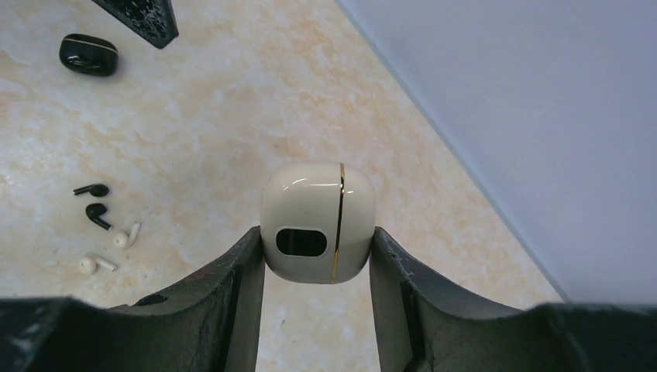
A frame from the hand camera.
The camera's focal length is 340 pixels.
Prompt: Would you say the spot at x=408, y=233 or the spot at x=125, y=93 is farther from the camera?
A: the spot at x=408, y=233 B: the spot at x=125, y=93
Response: A

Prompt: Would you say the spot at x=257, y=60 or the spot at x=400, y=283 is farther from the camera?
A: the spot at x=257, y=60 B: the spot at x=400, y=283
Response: A

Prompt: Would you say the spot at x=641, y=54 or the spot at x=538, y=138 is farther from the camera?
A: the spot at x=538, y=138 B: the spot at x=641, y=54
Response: A

